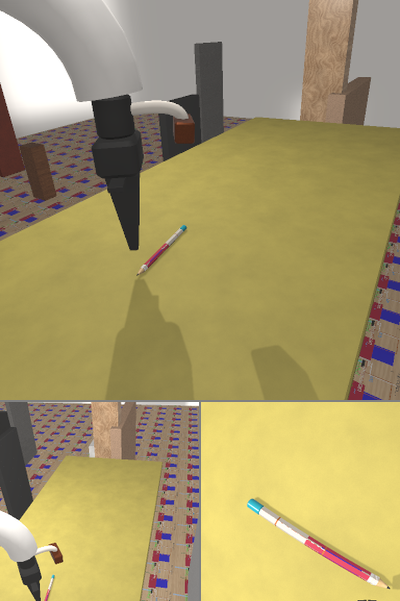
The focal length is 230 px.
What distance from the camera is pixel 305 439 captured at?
0.607 feet

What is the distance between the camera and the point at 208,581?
0.717ft

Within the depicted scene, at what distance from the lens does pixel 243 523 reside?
0.203 metres

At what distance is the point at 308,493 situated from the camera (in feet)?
0.607

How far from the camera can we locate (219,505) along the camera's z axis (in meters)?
0.210

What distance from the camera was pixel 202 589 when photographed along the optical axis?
0.222 meters

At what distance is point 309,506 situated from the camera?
18.5 centimetres
